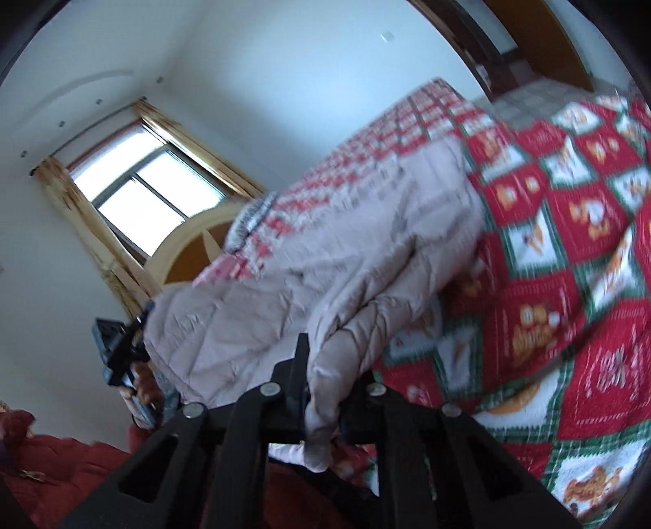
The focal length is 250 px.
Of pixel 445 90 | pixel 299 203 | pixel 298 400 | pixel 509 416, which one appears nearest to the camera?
pixel 298 400

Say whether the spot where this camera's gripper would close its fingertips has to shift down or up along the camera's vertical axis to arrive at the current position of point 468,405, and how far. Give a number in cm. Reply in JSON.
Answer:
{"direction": "down", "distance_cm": 6.3}

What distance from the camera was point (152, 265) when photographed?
58.29 inches

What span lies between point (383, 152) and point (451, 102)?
1.004ft

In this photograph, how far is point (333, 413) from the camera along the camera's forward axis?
80 mm

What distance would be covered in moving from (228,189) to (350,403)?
2.536 metres

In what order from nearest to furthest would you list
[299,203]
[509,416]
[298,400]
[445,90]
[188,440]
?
[188,440]
[298,400]
[509,416]
[445,90]
[299,203]

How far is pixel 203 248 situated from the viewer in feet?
6.014

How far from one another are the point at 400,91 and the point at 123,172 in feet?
8.511

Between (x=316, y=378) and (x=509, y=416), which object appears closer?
(x=316, y=378)

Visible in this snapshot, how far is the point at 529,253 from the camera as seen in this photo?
0.563 feet

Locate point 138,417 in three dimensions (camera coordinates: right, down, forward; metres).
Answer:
(-0.306, 0.236, 0.289)

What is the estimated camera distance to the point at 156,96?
1.872 meters

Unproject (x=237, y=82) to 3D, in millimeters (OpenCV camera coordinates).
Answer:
(-843, -2018, 1882)

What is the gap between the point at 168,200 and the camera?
1.880 m

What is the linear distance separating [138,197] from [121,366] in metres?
2.065

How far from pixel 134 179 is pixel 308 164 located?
5.865 feet

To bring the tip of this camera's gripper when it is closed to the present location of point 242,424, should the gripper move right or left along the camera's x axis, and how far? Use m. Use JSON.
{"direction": "left", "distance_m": 0.023}

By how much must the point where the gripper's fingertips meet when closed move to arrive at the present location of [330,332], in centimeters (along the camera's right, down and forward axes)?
(0.4, -1.2, -2.0)

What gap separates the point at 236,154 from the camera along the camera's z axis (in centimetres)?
238.3

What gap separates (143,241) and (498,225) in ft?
7.144

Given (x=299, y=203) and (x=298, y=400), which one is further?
(x=299, y=203)

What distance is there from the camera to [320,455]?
0.270 ft

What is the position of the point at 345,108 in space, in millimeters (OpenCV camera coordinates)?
(248, -1590, 1939)

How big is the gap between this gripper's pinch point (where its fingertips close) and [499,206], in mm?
262

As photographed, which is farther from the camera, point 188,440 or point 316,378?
point 316,378

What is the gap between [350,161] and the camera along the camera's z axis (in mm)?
950
